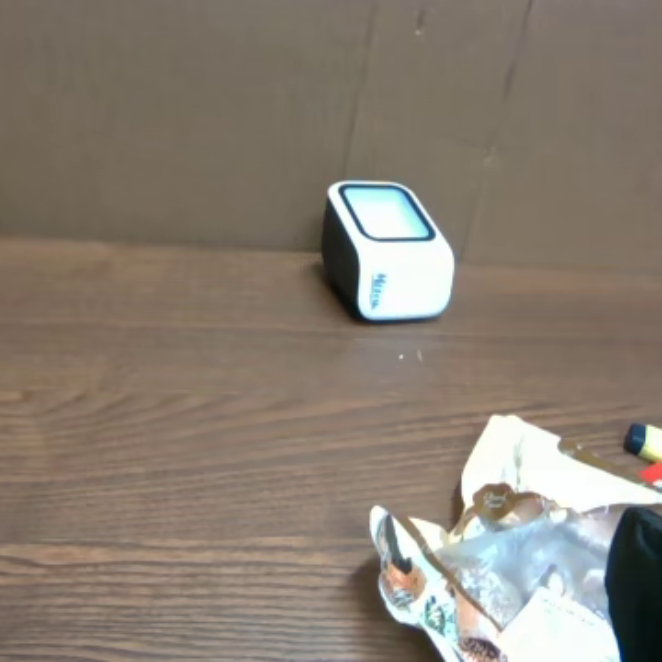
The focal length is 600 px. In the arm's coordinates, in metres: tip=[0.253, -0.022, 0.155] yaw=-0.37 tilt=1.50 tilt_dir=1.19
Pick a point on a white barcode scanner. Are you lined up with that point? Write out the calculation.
White barcode scanner: at (387, 254)
Spot straight below the gripper: below the image
Offset right in the image: about 0.110 m
Offset up in the image: about 0.388 m
Image right, in the arm's axes = (cos(yaw), sin(yaw)) = (cos(-0.37), sin(-0.37)) = (0.932, -0.362)
Image up, in the arm's axes = (-sin(yaw), cos(yaw)) = (0.362, 0.932)
Move = offset right * image right + offset up * image up = 0.110 * (0.932, -0.362) + 0.388 * (0.362, 0.932) = (0.243, 0.322) m
Goal = tip + move = (0.253, -0.022) + (0.243, 0.322) = (0.496, 0.300) m
Distance to move = sqrt(0.243^2 + 0.322^2) = 0.403 m
Lined up (within 0.02 m)? 0.403 >= 0.02, so no
